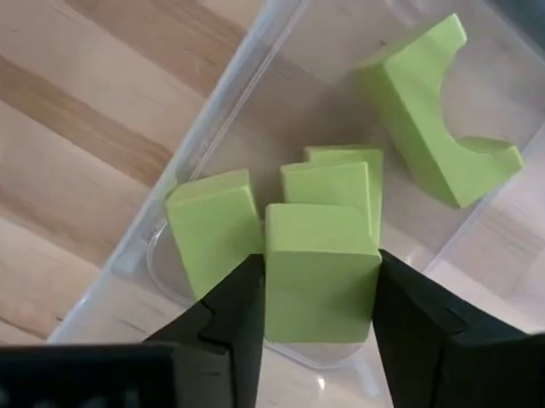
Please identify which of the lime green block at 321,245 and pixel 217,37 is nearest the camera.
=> The lime green block at 321,245
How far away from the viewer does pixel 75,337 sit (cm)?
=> 17.5 cm
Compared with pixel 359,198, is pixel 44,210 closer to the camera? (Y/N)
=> N
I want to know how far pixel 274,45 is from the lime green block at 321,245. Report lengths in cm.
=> 8.9 cm
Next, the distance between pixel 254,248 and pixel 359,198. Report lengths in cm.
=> 3.9 cm
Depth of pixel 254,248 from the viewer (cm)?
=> 12.6 cm
